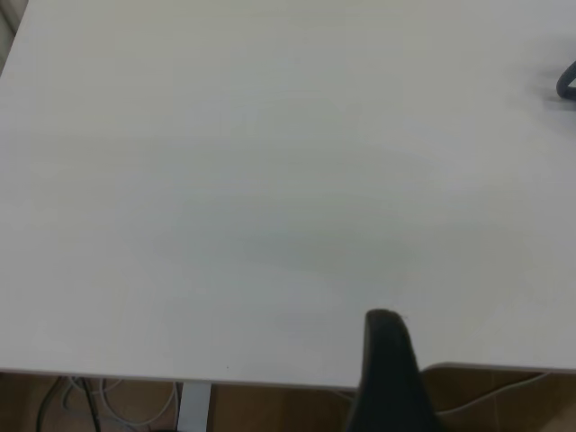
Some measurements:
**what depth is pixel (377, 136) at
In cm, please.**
55.8

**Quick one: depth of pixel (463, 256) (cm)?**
50.2

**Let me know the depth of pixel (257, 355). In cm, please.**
46.3

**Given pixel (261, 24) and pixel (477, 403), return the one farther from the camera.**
pixel (477, 403)

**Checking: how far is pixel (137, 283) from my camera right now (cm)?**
48.9

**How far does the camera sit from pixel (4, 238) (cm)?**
50.8

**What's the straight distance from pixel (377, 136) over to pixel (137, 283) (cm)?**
27.3

